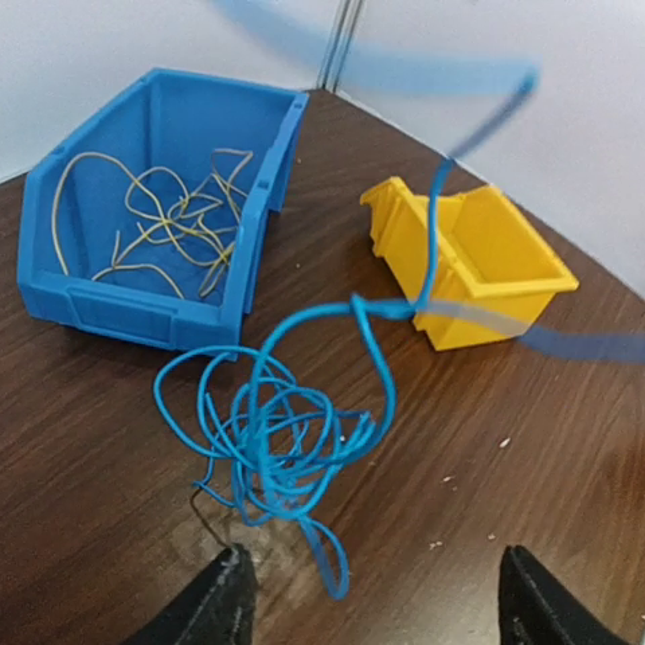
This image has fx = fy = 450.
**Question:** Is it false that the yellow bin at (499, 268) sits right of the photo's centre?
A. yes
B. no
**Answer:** B

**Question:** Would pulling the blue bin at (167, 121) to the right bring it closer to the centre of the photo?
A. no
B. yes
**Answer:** B

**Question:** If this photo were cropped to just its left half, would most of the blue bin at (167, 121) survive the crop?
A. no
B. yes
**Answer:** B

